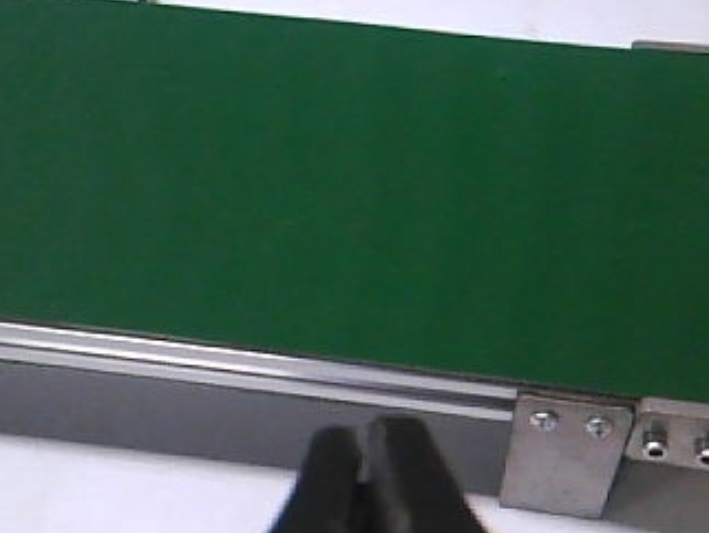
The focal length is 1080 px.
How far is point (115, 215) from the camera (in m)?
0.351
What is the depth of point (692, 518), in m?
0.357
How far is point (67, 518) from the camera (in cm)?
35.9
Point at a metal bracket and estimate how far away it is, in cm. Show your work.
Position in the image: (568, 441)
Edge pixels: (508, 446), (620, 461)
Size in pixels = sqrt((620 - 508)**2 + (461 - 446)**2) = 113 px
Actual size ~ 3.3 cm
Depth = focal length * actual size / size in pixels = 1080 * 3.3 / 113 = 31.5 cm
